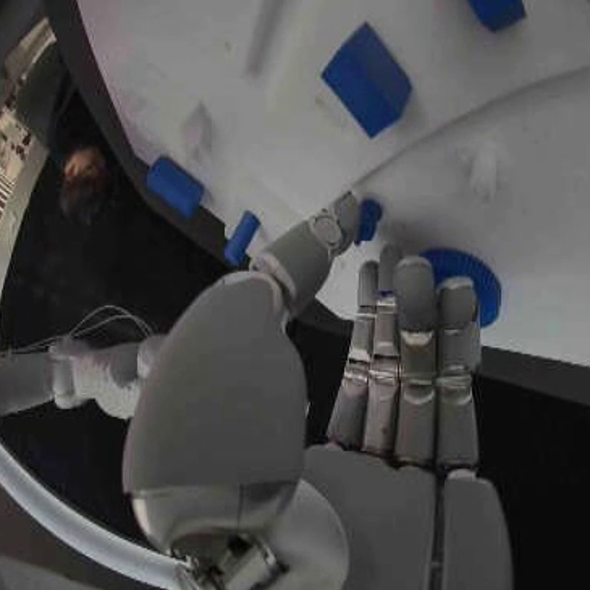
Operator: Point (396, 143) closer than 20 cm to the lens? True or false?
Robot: True.
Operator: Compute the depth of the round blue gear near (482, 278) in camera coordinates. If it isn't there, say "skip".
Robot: 9.4 cm.
